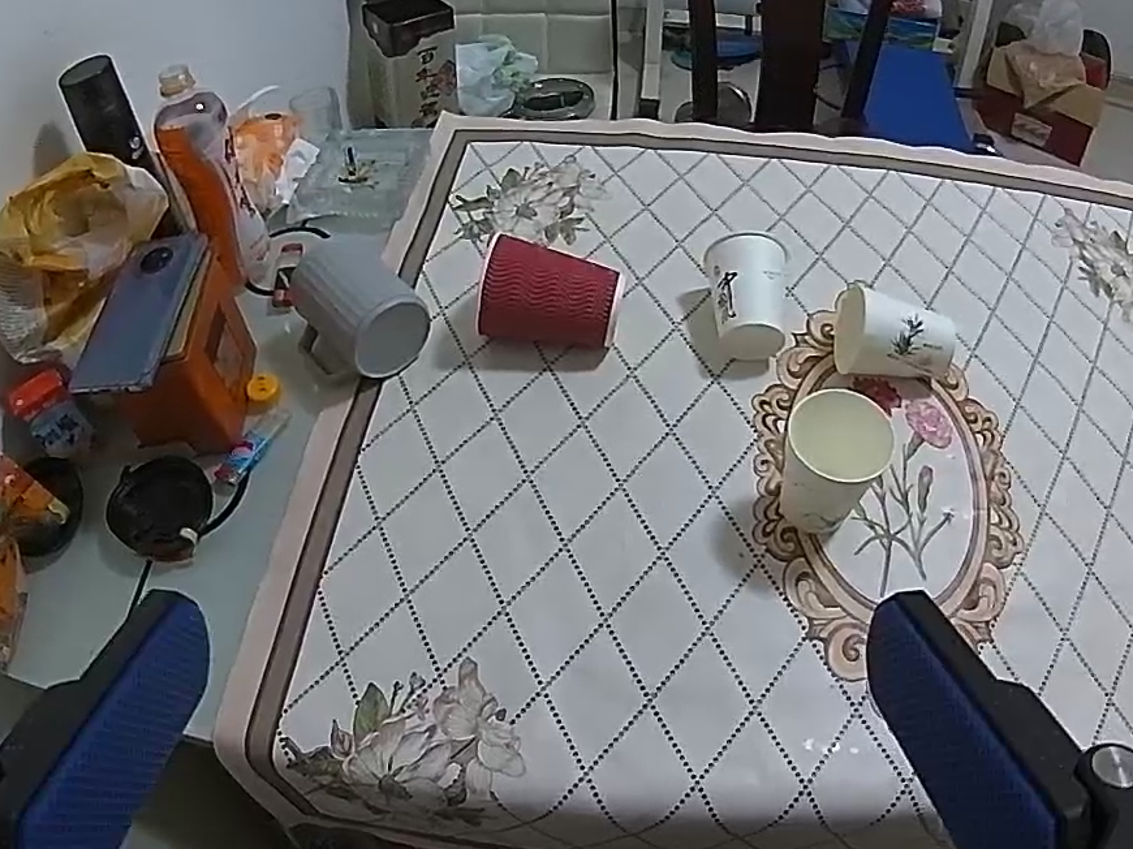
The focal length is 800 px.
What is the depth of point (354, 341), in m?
0.613
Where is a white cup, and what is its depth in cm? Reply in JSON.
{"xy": [745, 297], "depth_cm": 62.4}
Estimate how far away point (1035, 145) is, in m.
2.057
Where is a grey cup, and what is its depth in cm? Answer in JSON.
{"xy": [354, 322], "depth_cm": 61.2}
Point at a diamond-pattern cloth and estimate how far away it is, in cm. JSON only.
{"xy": [528, 586], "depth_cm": 53.3}
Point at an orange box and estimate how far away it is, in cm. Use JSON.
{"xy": [171, 365], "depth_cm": 53.7}
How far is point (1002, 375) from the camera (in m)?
0.621
